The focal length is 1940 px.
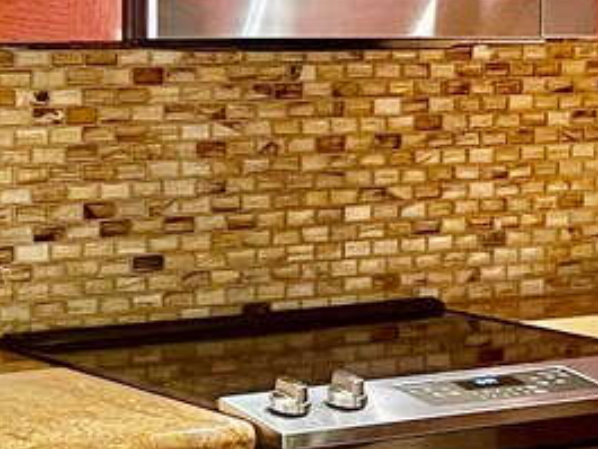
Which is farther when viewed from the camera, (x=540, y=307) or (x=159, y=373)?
(x=540, y=307)

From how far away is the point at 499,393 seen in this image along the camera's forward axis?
7.84 feet

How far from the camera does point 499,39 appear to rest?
2627 millimetres

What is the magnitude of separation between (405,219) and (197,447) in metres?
0.97

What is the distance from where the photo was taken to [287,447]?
2.17m

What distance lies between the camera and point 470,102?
3.08 m

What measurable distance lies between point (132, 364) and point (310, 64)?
0.61 metres

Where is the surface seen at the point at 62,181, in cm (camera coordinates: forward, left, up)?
(268, 33, 6)

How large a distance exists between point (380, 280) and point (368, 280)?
22 mm

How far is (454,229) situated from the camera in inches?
121

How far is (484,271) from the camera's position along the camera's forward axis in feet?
10.3

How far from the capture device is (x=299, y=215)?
2906 mm

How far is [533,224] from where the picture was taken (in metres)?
3.18

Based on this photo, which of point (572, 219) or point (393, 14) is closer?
point (393, 14)

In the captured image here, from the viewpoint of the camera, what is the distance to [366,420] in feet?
7.33

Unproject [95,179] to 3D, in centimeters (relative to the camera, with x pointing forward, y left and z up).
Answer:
(270, 28, 6)

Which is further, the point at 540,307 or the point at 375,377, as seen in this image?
the point at 540,307

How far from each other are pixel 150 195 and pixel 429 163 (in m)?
0.51

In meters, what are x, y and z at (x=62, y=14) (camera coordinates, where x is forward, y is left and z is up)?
(2.29, 0.28, 0.25)

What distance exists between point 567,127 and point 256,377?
3.18 feet

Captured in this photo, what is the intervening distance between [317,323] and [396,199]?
0.89 ft
